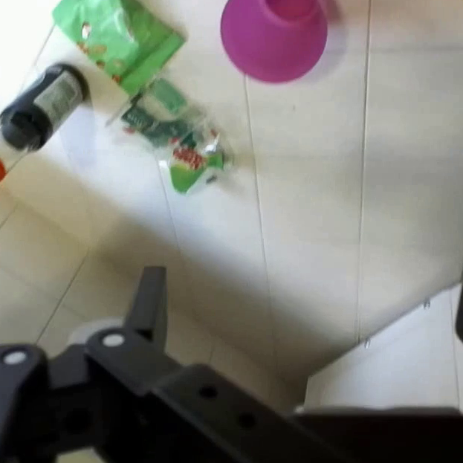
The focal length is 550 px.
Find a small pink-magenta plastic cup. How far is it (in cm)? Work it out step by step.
Pixel: (278, 10)
Edges: (224, 7), (327, 29)
Size in pixels = sqrt((327 - 224)**2 + (29 - 7)**2) = 105 px
Real size ~ 7.4 cm
Depth = focal length * real size / size in pixels = 550 * 7.4 / 105 = 38.8 cm
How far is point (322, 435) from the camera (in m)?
0.088
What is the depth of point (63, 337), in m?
0.645
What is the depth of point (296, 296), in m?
0.677
